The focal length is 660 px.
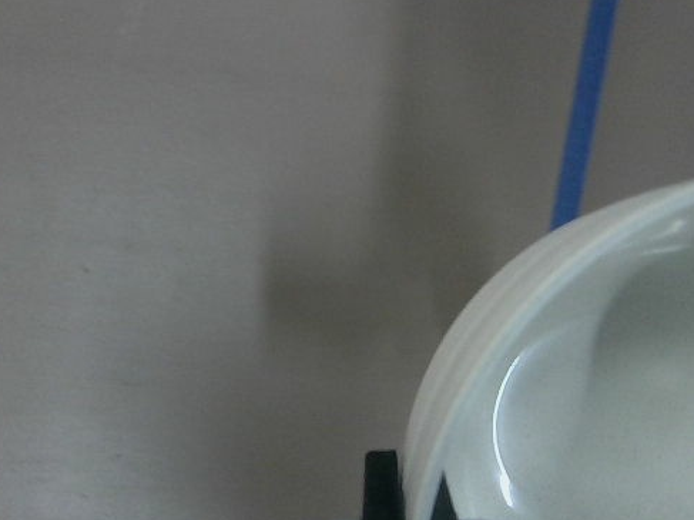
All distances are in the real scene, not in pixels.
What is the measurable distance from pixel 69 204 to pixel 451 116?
0.140 m

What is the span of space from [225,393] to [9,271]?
88 millimetres

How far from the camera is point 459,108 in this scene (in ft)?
0.799

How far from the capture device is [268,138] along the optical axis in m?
0.236

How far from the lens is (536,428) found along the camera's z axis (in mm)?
200

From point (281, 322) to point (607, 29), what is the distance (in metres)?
0.164

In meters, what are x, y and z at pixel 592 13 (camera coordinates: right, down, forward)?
(0.091, -0.091, 0.244)

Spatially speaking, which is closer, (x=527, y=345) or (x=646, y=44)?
(x=527, y=345)

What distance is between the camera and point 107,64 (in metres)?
0.225

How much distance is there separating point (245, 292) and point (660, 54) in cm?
18.1

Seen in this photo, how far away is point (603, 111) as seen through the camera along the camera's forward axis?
0.823 feet

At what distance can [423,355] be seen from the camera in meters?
0.255

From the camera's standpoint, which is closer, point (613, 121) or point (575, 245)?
point (575, 245)

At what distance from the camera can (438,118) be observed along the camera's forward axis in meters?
0.243

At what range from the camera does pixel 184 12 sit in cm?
22.6

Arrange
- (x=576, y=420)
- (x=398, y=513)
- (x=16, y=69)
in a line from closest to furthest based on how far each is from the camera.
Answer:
1. (x=398, y=513)
2. (x=576, y=420)
3. (x=16, y=69)

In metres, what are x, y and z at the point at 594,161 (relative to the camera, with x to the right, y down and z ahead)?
(0.095, -0.038, 0.253)

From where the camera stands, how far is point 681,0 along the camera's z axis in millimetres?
248

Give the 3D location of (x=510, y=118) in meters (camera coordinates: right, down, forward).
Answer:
(0.061, -0.053, 0.247)

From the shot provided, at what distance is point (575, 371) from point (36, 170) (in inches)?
7.52

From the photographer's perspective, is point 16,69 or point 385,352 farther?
point 385,352

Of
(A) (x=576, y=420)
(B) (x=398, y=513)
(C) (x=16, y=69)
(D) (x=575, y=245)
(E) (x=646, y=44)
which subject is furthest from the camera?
(E) (x=646, y=44)

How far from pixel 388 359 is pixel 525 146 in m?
0.096
